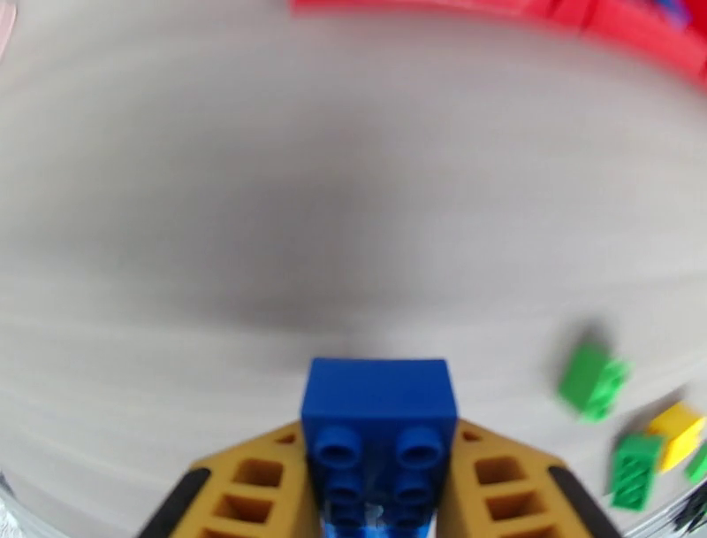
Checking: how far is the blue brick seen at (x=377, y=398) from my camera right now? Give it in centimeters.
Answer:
Approximately 6.9 cm
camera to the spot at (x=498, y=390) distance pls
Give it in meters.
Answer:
Approximately 0.160 m
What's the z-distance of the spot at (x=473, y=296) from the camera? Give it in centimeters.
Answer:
Approximately 15.3 cm
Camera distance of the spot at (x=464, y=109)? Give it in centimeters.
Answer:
Approximately 14.5 cm
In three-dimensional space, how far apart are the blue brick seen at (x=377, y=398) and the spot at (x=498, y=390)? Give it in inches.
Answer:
Approximately 4.5 in
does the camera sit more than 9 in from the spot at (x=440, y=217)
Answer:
Nope
